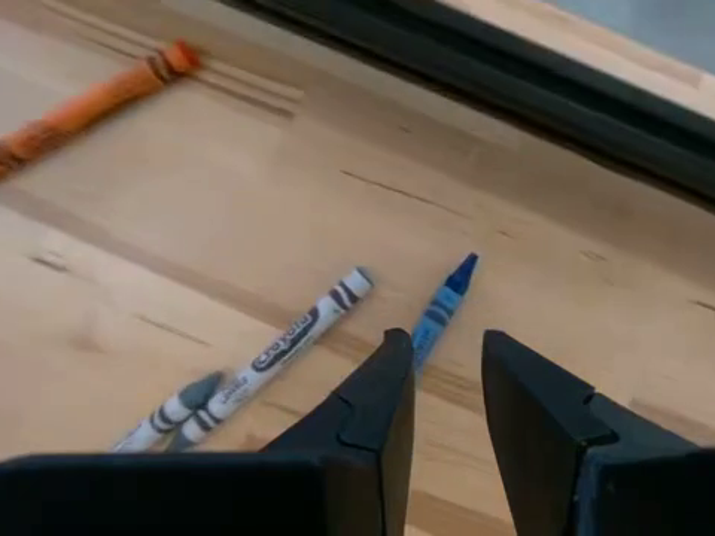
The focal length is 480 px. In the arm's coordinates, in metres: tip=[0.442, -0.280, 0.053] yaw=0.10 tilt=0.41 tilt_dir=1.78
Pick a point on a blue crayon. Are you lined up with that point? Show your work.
Blue crayon: pixel (443, 304)
Spot straight below the gripper: (447, 330)
Gap right in the picture ≈ -0.001 m
Gap up in the picture ≈ 0.008 m
Picture right, in the arm's axes = (cos(yaw), sin(yaw)) = (cos(0.10), sin(0.10)) = (0.995, 0.100)
Picture up, in the arm's axes = (-sin(yaw), cos(yaw)) = (-0.100, 0.995)
Move = gap right × picture right + gap up × picture up = -0.001 × (0.995, 0.100) + 0.008 × (-0.100, 0.995) = (-0.002, 0.008) m
Goal = tip + move = (0.442, -0.280) + (-0.002, 0.008) = (0.440, -0.272) m
Length of the move = √((-0.002)² + 0.008²) = 0.008 m
Lined up (within 0.02 m)? 0.008 < 0.02, so yes
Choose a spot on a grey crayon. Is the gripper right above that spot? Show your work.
Grey crayon: pixel (288, 346)
Spot straight below the gripper: (447, 330)
Gap right in the picture ≈ -0.053 m
Gap up in the picture ≈ -0.006 m
Picture right, in the arm's axes = (cos(yaw), sin(yaw)) = (cos(0.10), sin(0.10)) = (0.995, 0.100)
Picture up, in the arm's axes = (-sin(yaw), cos(yaw)) = (-0.100, 0.995)
Move = gap right × picture right + gap up × picture up = -0.053 × (0.995, 0.100) + (-0.006) × (-0.100, 0.995) = (-0.052, -0.011) m
Goal = tip + move = (0.442, -0.280) + (-0.052, -0.011) = (0.390, -0.291) m
Length of the move = √((-0.052)² + (-0.011)²) = 0.053 m
Lined up (within 0.02 m)? 0.053 ≥ 0.02, so no
